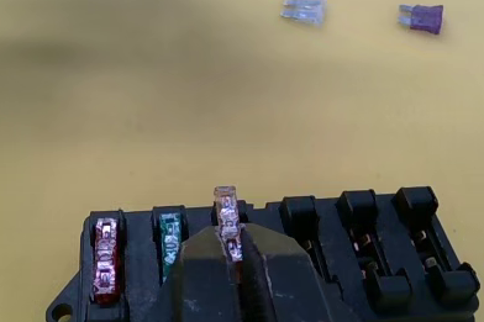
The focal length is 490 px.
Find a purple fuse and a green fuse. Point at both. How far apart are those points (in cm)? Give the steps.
Purple fuse: at (415, 16), depth: about 23.4 cm
Green fuse: at (168, 220), depth: about 12.0 cm
Gap across the image: about 14.8 cm
Depth gap = 23.4 - 12.0 = 11.4 cm
Distance = sqrt(gap across the image^2 + depth gap^2) = sqrt(14.8^2 + 11.4^2) = 18.7 cm
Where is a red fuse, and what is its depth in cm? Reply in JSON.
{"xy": [105, 265], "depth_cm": 11.1}
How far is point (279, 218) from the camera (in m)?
0.125
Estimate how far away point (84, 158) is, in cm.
16.9
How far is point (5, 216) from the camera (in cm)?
15.2
